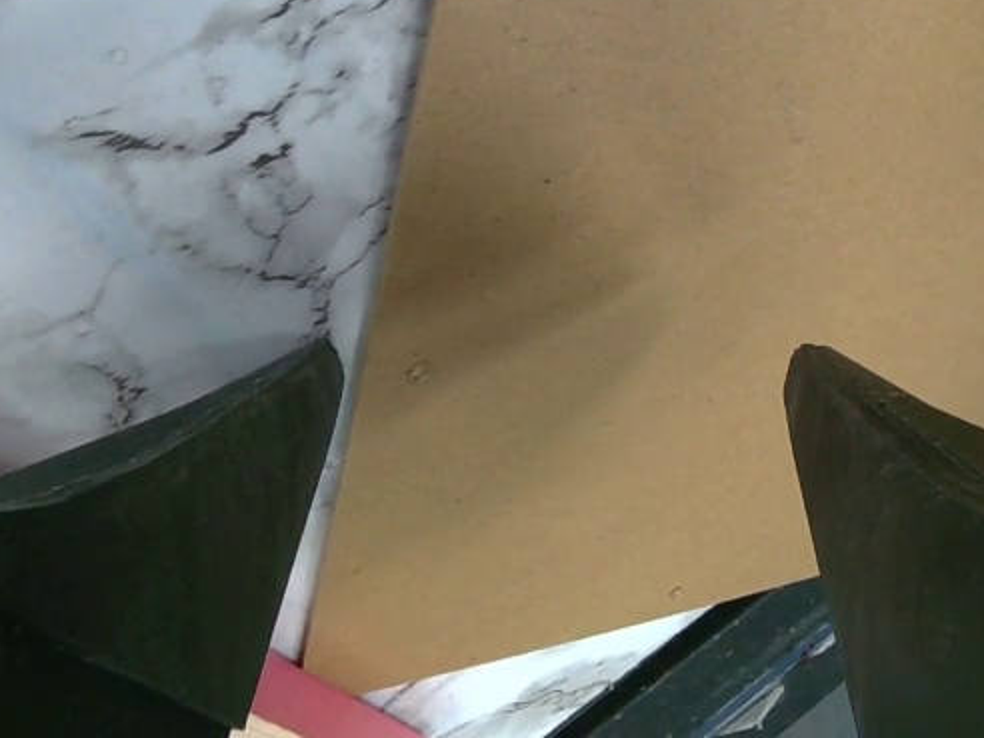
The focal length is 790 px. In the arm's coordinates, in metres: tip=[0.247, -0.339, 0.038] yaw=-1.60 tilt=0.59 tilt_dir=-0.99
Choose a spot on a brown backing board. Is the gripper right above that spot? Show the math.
Brown backing board: pixel (795, 53)
Spot straight below the gripper: (515, 306)
Offset right in the image ≈ 0.068 m
Offset up in the image ≈ 0.045 m
Image right, in the arm's axes = (cos(yaw), sin(yaw)) = (cos(-1.60), sin(-1.60)) = (-0.029, -1.000)
Image up, in the arm's axes = (-sin(yaw), cos(yaw)) = (1.000, -0.029)
Move = offset right × image right + offset up × image up = 0.068 × (-0.029, -1.000) + 0.045 × (1.000, -0.029) = (0.043, -0.069) m
Goal = tip + move = (0.247, -0.339) + (0.043, -0.069) = (0.290, -0.408) m
Distance to move = √(0.043² + (-0.069)²) = 0.081 m
Lined up (within 0.02 m)? 0.081 ≥ 0.02, so no
